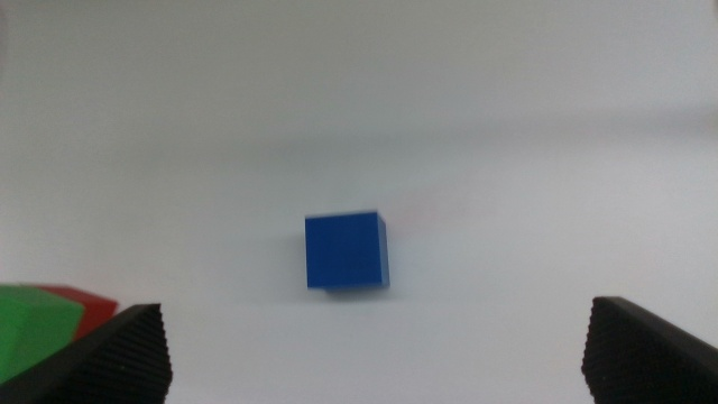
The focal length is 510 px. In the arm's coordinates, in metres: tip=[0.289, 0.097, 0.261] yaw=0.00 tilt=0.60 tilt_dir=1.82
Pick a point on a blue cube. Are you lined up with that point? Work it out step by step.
Blue cube: pixel (348, 263)
Where the gripper would land if lowered vertically: (427, 323)
Offset right in the image ≈ -0.049 m
Offset up in the image ≈ 0.039 m
Image right, in the arm's axes = (cos(yaw), sin(yaw)) = (cos(0.00), sin(0.00)) = (1.000, 0.000)
Image up, in the arm's axes = (-sin(yaw), cos(yaw)) = (0.000, 1.000)
Move = offset right × image right + offset up × image up = -0.049 × (1.000, 0.000) + 0.039 × (0.000, 1.000) = (-0.049, 0.039) m
New position = tip + move = (0.289, 0.097) + (-0.049, 0.039) = (0.240, 0.136) m
Length of the move = √((-0.049)² + 0.039²) = 0.063 m
Lined up (within 0.02 m)? 0.063 ≥ 0.02, so no
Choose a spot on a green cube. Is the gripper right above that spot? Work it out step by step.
Green cube: pixel (40, 315)
Where the gripper would land if lowered vertically: (427, 323)
Offset right in the image ≈ -0.238 m
Offset up in the image ≈ 0.005 m
Image right, in the arm's axes = (cos(yaw), sin(yaw)) = (cos(0.00), sin(0.00)) = (1.000, 0.000)
Image up, in the arm's axes = (-sin(yaw), cos(yaw)) = (0.000, 1.000)
Move = offset right × image right + offset up × image up = -0.238 × (1.000, 0.000) + 0.005 × (0.000, 1.000) = (-0.238, 0.005) m
New position = tip + move = (0.289, 0.097) + (-0.238, 0.005) = (0.051, 0.102) m
Length of the move = √((-0.238)² + 0.005²) = 0.238 m
Lined up (within 0.02 m)? 0.238 ≥ 0.02, so no
